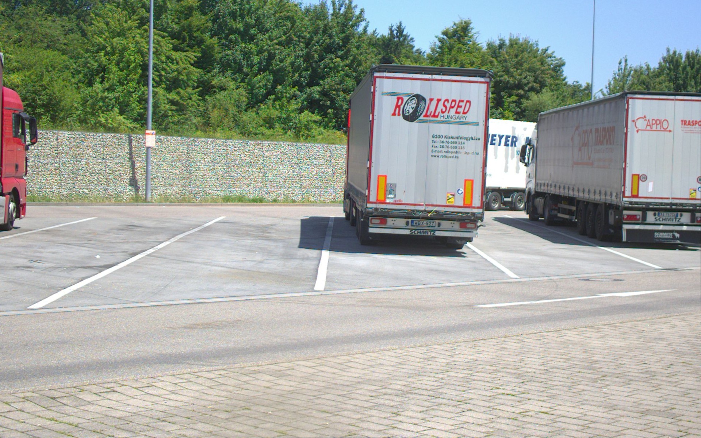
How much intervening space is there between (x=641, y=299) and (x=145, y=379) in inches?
416

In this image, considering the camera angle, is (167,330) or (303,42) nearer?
(167,330)

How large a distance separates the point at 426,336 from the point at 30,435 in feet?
21.0

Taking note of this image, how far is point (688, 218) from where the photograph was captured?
3212 cm

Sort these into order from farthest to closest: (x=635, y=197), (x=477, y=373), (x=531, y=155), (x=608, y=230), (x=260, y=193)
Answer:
(x=260, y=193)
(x=531, y=155)
(x=608, y=230)
(x=635, y=197)
(x=477, y=373)

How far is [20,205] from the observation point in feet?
96.5

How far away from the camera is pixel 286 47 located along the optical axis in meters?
58.0

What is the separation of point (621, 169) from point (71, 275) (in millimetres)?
18062

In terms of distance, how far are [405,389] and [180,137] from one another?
42.0 metres

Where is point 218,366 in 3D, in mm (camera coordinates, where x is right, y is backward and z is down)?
(-1072, -10343, 1249)

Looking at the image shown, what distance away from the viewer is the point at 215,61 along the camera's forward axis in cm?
5585

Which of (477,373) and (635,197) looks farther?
(635,197)

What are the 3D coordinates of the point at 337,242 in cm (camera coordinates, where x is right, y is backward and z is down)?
(-25, -2963, 66)

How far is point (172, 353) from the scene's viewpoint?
11.3 metres

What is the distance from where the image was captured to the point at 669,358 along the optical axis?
1060 cm

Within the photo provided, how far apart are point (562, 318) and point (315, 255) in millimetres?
11063

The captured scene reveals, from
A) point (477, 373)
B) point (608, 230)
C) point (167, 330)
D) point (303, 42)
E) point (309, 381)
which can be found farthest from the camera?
point (303, 42)

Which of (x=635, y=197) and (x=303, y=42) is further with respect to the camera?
(x=303, y=42)

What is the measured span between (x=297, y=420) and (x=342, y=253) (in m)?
18.7

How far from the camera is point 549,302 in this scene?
17266 millimetres

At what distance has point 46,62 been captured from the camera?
49562mm

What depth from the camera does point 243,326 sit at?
13.8 meters

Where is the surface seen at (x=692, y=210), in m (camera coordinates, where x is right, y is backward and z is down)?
(9.21, -33.50, -0.12)
